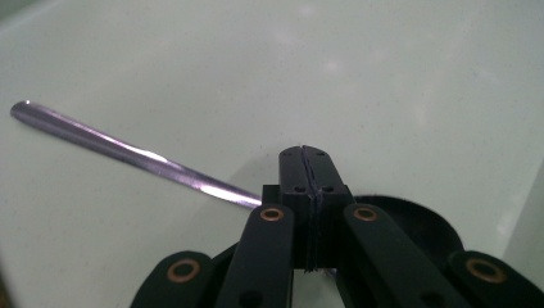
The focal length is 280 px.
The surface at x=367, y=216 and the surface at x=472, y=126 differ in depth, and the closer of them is the surface at x=367, y=216.
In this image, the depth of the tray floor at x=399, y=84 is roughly 140 mm.
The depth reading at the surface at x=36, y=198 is 111 mm.
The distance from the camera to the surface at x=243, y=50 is 146 mm.
